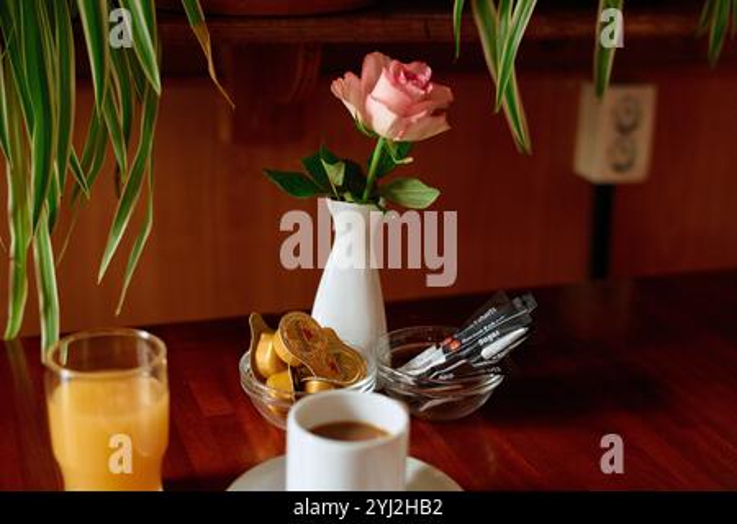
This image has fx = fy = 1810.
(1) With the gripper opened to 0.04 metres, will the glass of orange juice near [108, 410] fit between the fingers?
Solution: no
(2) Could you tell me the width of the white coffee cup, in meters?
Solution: 0.08
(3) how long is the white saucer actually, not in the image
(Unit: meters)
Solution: 0.15
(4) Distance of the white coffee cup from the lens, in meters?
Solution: 1.10
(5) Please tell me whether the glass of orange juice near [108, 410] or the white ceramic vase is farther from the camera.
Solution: white ceramic vase
